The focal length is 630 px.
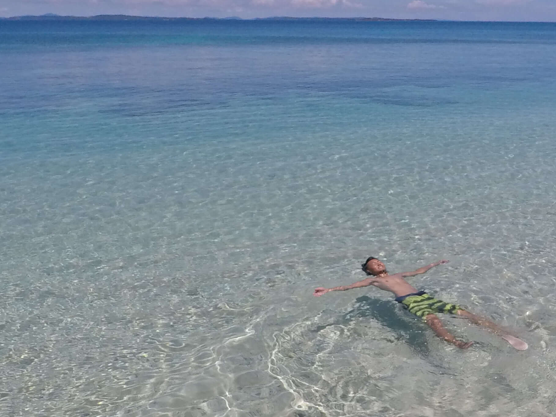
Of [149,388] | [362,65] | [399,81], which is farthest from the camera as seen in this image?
[362,65]

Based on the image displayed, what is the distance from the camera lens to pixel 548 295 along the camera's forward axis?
9286 millimetres

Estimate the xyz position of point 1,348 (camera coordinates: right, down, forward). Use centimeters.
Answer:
(-369, 193, 902)

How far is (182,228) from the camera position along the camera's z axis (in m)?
13.2

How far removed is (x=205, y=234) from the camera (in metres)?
12.8

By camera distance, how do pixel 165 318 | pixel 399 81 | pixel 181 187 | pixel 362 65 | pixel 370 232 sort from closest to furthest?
pixel 165 318 < pixel 370 232 < pixel 181 187 < pixel 399 81 < pixel 362 65

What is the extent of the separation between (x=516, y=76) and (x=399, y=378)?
4166 cm

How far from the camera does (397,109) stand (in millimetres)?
28432

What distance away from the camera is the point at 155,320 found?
9.49m

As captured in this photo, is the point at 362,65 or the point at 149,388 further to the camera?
the point at 362,65

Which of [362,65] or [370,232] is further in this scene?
[362,65]

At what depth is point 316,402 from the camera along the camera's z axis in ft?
23.9

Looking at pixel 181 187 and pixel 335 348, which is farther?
pixel 181 187

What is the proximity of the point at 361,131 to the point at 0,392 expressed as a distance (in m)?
16.9

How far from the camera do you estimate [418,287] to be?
980 centimetres

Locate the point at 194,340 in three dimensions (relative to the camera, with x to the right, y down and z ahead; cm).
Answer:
(-112, 185, 887)

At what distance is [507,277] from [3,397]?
7.45 m

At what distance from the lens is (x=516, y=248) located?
11.2m

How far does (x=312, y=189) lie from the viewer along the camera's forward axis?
15487mm

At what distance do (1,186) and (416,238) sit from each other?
34.8ft

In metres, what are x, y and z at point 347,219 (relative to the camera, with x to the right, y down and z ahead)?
(1.51, 0.24, 13.23)

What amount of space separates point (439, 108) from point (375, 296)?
20.9m

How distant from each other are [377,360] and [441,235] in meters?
4.71
